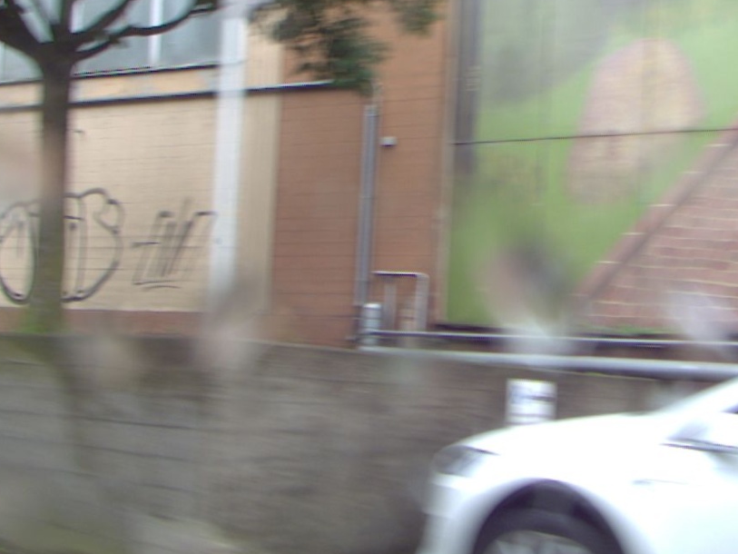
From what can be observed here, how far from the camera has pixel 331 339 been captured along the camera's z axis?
38.6 ft

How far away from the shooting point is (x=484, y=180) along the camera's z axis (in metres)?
11.4

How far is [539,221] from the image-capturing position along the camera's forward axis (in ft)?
36.1

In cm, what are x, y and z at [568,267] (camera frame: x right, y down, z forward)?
(243, -11, 1075)

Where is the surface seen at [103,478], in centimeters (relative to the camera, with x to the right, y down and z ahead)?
(-134, 99, 462)

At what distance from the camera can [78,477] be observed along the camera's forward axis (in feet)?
15.5

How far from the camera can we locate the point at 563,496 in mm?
3749

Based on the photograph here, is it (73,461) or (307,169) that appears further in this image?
(307,169)

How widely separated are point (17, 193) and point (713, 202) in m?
10.2

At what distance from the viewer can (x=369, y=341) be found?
36.6 ft

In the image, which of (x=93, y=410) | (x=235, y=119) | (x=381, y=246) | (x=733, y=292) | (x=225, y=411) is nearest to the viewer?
(x=225, y=411)

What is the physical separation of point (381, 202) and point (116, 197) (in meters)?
4.23

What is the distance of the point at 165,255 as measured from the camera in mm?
13050

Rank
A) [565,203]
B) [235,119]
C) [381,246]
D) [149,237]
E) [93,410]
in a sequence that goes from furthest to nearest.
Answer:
[149,237]
[381,246]
[565,203]
[235,119]
[93,410]

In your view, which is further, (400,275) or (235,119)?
(400,275)

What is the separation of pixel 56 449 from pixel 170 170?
869 cm

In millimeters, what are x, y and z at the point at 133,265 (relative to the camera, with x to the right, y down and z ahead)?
(-3327, -122, 13284)

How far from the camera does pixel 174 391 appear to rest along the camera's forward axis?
4.39 m

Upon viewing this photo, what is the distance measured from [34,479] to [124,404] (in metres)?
0.83

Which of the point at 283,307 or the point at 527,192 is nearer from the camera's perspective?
the point at 527,192

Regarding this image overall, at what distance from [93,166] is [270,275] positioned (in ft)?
11.4

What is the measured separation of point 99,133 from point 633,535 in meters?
11.9

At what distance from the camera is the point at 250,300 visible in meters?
12.4
